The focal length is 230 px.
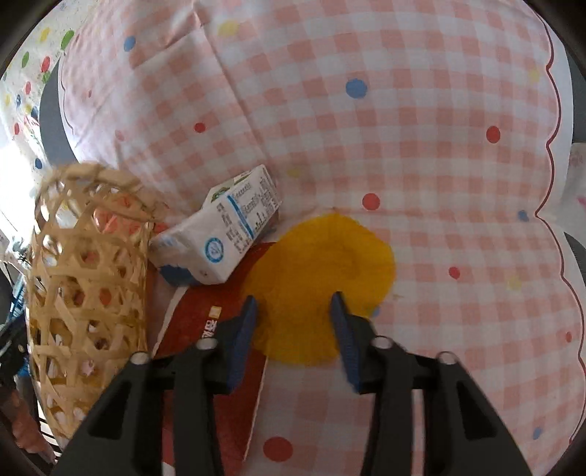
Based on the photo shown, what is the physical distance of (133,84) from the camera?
11.7 cm

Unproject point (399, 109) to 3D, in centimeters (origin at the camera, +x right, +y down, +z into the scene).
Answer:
(7.5, -9.6, 12.3)

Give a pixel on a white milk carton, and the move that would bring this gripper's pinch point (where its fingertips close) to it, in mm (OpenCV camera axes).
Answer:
(219, 234), offset (-45, -44, 2)

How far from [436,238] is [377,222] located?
49 mm

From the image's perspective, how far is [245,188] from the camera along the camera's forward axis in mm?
159

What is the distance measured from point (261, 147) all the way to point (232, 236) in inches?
3.31

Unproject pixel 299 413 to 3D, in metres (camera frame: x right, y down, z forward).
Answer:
(0.004, 0.083, 0.091)

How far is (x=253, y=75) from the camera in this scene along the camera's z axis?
0.404 feet

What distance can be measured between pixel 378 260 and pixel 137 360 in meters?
0.140

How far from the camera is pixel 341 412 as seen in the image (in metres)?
0.088

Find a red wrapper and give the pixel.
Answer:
(205, 329)

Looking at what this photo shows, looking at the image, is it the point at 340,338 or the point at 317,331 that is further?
the point at 317,331

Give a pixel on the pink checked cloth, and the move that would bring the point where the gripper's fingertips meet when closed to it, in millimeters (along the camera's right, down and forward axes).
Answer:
(421, 182), offset (105, -89, 30)

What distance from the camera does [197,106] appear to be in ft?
0.469

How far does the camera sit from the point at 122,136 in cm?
16.0

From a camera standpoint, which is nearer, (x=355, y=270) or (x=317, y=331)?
(x=317, y=331)

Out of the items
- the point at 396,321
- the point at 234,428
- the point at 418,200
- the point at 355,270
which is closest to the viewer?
the point at 234,428

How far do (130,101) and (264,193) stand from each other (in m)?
0.158

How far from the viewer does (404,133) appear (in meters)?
0.135

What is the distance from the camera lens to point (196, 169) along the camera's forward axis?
7.50 inches
